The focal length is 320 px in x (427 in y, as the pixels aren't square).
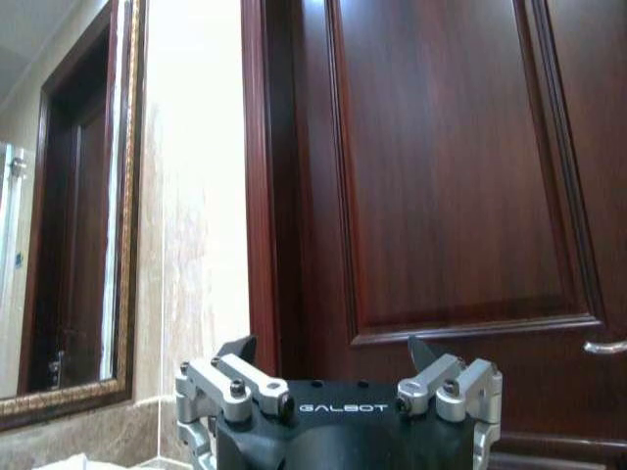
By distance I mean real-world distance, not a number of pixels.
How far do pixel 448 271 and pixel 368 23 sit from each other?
1.618 feet

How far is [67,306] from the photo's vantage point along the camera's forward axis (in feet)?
5.03

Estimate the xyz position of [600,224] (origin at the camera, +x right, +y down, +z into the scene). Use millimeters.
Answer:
(449, -16, 509)

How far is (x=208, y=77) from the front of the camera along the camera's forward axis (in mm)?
970

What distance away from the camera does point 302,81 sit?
0.88 m

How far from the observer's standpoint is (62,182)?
1.65m

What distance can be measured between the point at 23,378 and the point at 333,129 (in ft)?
5.61

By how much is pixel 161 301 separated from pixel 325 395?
0.96 m

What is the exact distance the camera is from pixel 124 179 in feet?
2.92

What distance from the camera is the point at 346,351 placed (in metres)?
0.72

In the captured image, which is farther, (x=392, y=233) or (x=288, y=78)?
(x=288, y=78)

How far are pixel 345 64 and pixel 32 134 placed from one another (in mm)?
1914

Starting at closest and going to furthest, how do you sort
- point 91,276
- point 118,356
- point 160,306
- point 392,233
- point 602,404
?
point 602,404
point 392,233
point 118,356
point 160,306
point 91,276

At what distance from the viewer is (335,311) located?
2.460 feet

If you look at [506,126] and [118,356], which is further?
[118,356]

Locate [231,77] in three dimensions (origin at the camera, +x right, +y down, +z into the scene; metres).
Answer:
(-0.253, -0.347, 0.910)

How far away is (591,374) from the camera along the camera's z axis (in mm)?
497

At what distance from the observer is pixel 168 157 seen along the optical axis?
1.04 meters

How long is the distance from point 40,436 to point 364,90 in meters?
0.93

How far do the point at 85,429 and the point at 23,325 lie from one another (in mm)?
1166

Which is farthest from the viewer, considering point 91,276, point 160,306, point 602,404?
point 91,276

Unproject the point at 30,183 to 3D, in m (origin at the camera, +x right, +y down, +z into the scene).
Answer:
(-1.564, -0.222, 1.697)

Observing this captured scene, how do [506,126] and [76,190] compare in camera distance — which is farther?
[76,190]
